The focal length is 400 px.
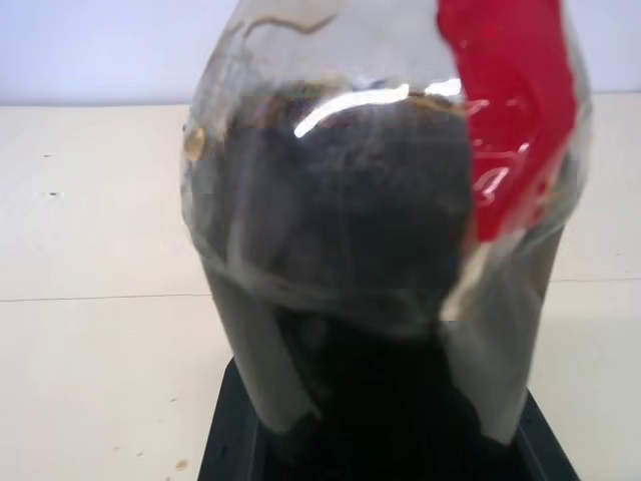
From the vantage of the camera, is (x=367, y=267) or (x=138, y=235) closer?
(x=367, y=267)

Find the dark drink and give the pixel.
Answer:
(351, 221)

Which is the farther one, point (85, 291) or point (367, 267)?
point (85, 291)

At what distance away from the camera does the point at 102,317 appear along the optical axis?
0.574ft

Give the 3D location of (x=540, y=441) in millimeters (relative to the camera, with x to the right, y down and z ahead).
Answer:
(35, 32, 63)

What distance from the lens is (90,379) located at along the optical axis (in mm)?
147

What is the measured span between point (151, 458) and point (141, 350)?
4.8 centimetres

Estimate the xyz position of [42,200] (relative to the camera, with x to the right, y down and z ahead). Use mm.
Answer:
(-194, -28, 275)

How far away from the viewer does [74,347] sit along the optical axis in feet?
0.526

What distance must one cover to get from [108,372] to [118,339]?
1.7 cm

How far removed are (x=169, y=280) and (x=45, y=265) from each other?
73mm

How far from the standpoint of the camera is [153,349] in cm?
15.9

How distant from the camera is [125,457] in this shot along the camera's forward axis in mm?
122

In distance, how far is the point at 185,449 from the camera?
0.405 ft

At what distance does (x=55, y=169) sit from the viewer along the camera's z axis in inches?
12.71

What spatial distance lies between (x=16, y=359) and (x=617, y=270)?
0.275 metres

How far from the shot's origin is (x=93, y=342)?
0.163 m

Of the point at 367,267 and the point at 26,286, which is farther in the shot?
the point at 26,286
